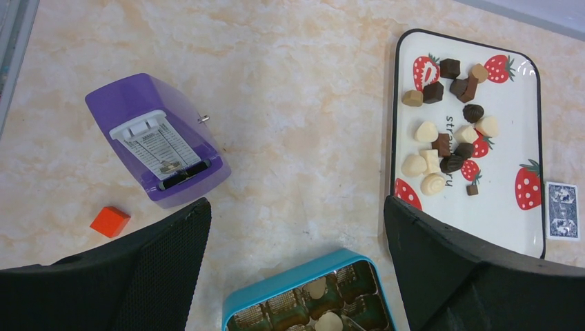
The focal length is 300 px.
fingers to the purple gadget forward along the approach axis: 0.059 metres.
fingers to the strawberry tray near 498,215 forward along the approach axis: 0.154 metres.
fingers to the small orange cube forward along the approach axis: 0.077 metres.
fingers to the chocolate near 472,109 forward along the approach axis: 0.275 metres.
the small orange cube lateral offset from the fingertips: 0.200 metres left.
